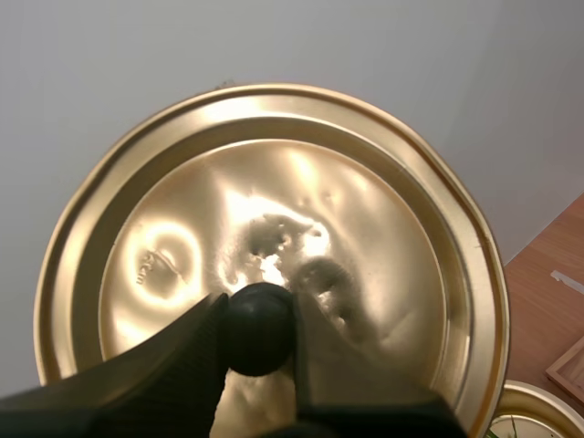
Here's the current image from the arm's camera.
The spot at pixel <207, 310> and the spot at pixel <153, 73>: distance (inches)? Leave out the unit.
8.4
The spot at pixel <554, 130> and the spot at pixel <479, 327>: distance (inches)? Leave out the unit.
19.4
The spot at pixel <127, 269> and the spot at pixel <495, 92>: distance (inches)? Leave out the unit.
17.1
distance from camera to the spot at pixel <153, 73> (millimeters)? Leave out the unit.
254
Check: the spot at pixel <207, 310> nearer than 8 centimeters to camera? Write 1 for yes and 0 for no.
0
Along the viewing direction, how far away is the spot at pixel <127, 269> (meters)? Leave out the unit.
0.143
